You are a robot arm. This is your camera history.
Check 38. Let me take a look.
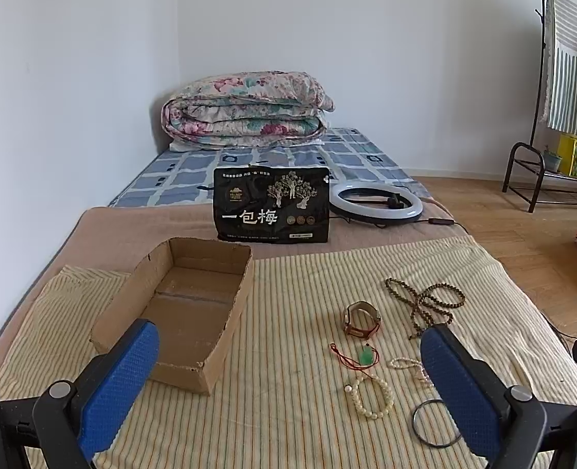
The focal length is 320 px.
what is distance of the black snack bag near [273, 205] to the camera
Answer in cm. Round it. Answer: 64 centimetres
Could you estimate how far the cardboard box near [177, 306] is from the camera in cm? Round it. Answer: 47 centimetres
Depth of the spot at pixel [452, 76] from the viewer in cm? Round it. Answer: 166 centimetres
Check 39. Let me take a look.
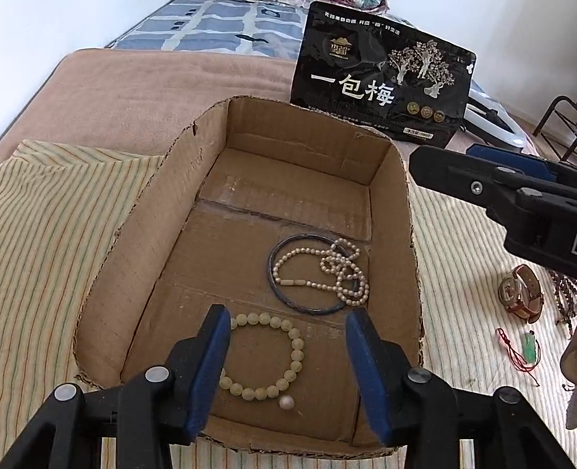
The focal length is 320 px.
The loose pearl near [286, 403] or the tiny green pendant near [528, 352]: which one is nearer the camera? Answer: The loose pearl
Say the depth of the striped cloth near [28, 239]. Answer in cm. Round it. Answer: 20 centimetres
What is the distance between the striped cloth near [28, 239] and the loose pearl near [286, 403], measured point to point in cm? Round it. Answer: 24 centimetres
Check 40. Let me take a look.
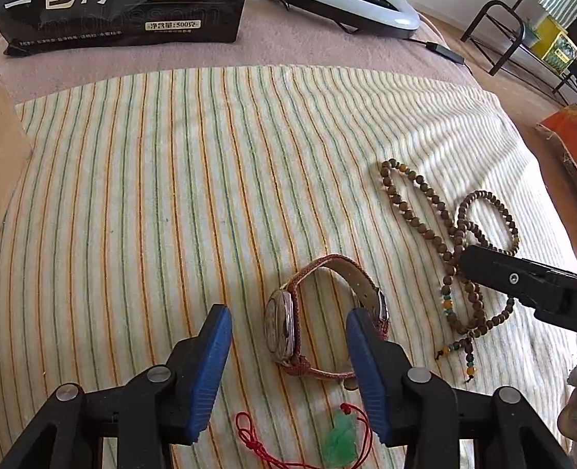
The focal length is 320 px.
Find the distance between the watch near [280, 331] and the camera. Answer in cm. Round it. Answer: 13 centimetres
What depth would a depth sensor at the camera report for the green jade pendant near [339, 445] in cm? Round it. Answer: 13 centimetres
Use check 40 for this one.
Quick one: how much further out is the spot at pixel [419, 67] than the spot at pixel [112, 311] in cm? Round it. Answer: 19 centimetres
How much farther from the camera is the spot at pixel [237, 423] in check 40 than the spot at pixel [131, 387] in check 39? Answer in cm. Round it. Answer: 5 centimetres
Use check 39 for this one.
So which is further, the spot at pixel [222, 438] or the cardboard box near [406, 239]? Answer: The cardboard box near [406, 239]
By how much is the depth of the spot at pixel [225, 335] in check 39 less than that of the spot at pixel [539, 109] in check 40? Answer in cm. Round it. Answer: 128 centimetres
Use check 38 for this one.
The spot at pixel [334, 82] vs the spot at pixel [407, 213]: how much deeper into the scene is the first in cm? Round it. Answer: 97 centimetres
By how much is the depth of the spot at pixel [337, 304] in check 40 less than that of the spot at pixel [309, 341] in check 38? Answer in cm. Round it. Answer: 27 centimetres
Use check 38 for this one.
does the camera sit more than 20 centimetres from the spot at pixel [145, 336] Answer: No
